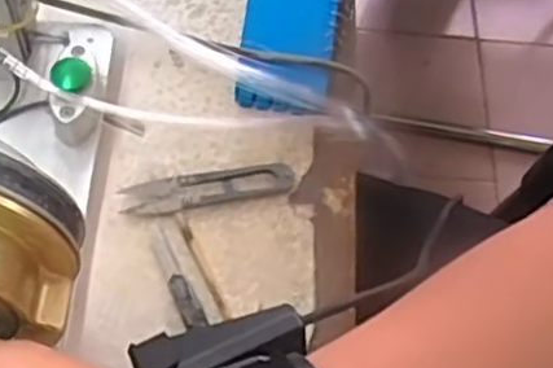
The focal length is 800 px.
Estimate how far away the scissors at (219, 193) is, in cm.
48.2
